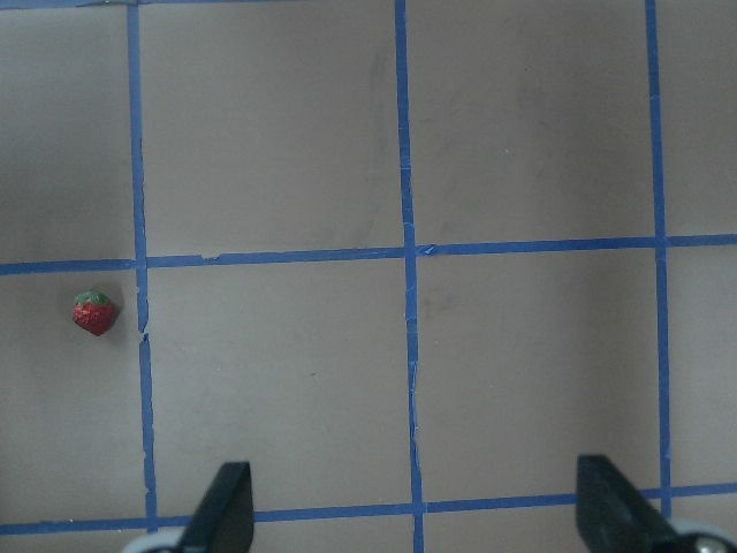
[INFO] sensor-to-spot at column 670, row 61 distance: 0.493 m
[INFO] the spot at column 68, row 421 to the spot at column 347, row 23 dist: 0.437 m
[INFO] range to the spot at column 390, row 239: 0.489 m
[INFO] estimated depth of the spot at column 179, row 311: 0.483 m
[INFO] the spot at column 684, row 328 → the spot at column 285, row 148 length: 0.407 m
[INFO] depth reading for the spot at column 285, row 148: 0.482 m
